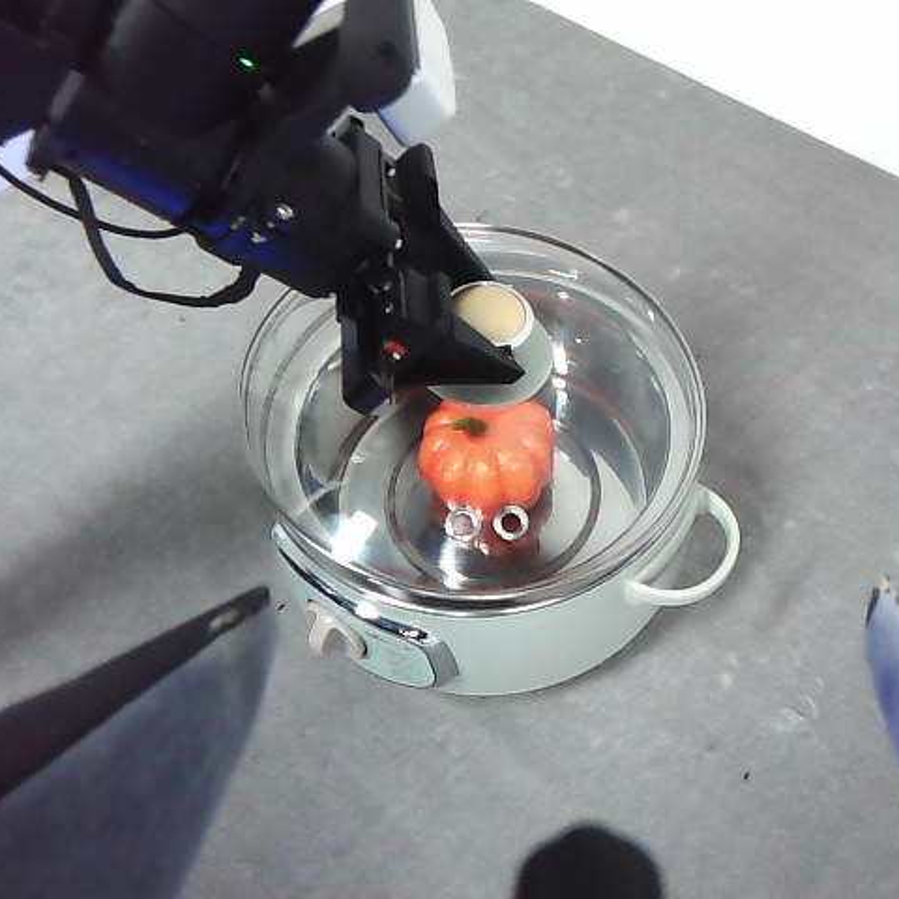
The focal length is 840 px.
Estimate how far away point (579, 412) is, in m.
0.558
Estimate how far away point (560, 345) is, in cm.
53.3
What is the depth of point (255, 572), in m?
0.547
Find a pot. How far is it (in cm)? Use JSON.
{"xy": [429, 604], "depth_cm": 39.8}
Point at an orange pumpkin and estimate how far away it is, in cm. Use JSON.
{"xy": [482, 457], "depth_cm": 46.5}
